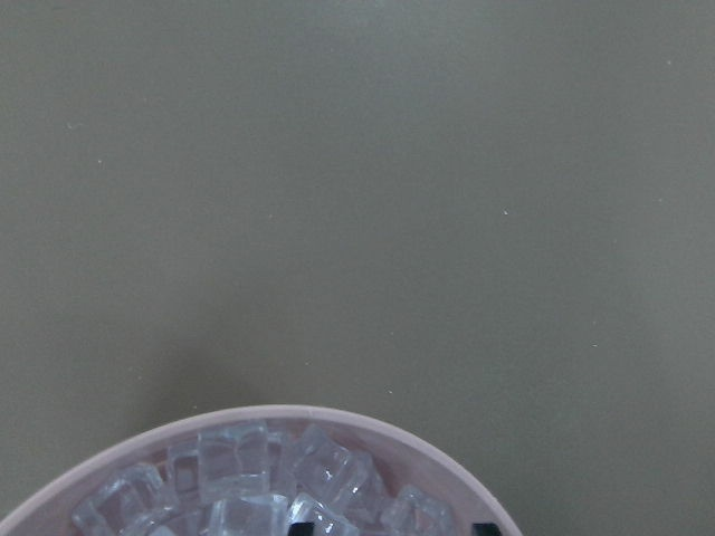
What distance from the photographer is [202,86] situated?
10.02 inches

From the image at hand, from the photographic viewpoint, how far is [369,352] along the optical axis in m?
0.26

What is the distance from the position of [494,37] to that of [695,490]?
0.30 metres

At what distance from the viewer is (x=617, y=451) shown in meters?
0.30

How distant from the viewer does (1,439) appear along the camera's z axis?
0.22 meters

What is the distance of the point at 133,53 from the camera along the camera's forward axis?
0.811 ft

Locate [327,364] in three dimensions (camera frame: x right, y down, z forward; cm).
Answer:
(-1.5, 4.6, 25.7)

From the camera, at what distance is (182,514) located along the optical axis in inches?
7.34

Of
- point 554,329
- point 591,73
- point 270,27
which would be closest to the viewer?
point 270,27

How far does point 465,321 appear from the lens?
280mm

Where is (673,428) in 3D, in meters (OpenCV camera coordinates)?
(0.189, 0.094, 0.310)

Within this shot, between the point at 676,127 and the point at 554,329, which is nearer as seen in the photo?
the point at 554,329

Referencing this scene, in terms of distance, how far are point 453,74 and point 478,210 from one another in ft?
0.26

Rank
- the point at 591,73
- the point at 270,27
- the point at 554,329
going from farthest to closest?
the point at 591,73 > the point at 554,329 > the point at 270,27

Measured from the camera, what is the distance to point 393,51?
0.28 m

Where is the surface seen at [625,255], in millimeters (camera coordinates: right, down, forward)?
(161, -10, 313)

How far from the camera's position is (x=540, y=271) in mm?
296

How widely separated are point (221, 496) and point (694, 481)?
28.5 cm

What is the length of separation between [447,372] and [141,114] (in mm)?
199

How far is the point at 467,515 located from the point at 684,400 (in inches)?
7.65

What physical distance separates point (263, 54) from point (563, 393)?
0.803 ft

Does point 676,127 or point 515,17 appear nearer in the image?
point 515,17

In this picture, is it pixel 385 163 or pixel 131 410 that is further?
pixel 385 163
